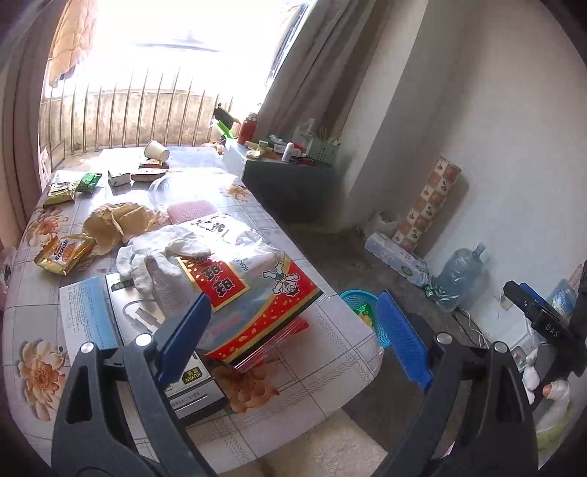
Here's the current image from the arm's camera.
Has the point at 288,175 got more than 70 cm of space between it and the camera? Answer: yes
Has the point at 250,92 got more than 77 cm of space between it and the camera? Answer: yes
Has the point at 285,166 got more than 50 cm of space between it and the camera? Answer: yes
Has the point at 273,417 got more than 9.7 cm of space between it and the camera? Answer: yes
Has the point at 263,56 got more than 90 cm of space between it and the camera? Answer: yes
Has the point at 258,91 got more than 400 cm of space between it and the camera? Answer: no
